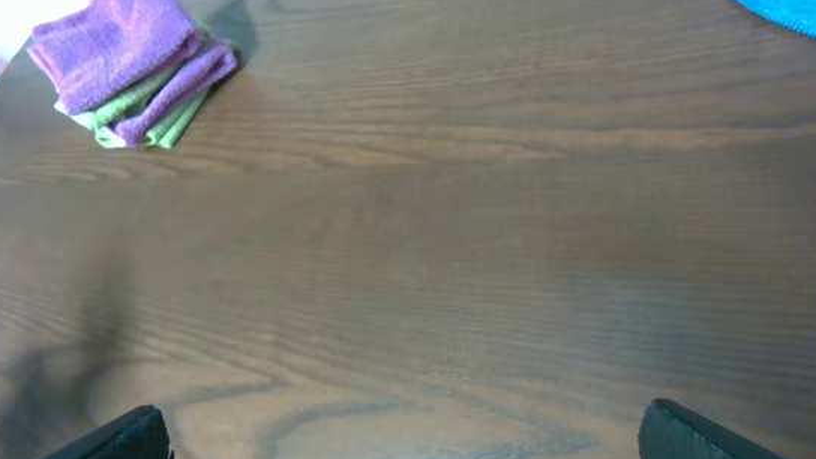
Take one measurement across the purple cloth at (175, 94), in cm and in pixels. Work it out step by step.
Physical span: about 14.2 cm
Edge pixels: (126, 140), (228, 47)
Span in pixels = sqrt((228 - 126)^2 + (140 - 47)^2) = 138 px
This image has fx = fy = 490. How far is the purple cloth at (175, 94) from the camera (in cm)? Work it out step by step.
Distance = focal length * physical span / span in pixels = 490 * 14.2 / 138 = 50.4 cm
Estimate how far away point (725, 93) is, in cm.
30.0
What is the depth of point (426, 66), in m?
0.417
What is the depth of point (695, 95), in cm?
30.7
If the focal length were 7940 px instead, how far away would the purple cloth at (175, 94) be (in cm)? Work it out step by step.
Distance = focal length * physical span / span in pixels = 7940 * 14.2 / 138 = 817.0 cm
